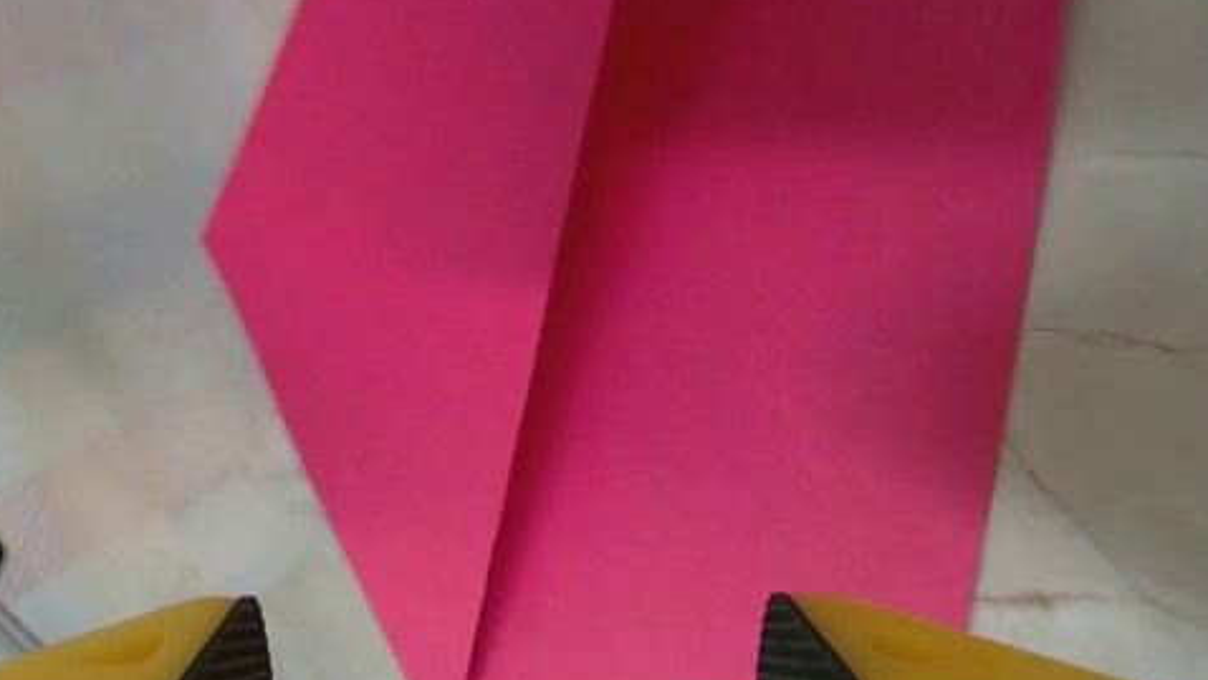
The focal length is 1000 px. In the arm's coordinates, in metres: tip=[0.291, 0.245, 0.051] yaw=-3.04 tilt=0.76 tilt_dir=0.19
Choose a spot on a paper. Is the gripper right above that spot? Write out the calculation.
Paper: pixel (764, 405)
Going straight down, the gripper lands at: (742, 442)
Gap right in the image ≈ 0.002 m
Gap up in the image ≈ 0.006 m
Image right, in the arm's axes = (cos(yaw), sin(yaw)) = (cos(-3.04), sin(-3.04)) = (-0.995, -0.101)
Image up, in the arm's axes = (-sin(yaw), cos(yaw)) = (0.101, -0.995)
Move = gap right × image right + gap up × image up = 0.002 × (-0.995, -0.101) + 0.006 × (0.101, -0.995) = (-0.001, -0.006) m
Goal = tip + move = (0.291, 0.245) + (-0.001, -0.006) = (0.290, 0.239) m
Distance to move = √((-0.001)² + (-0.006)²) = 0.006 m
Lined up (within 0.02 m)? 0.006 < 0.02, so yes
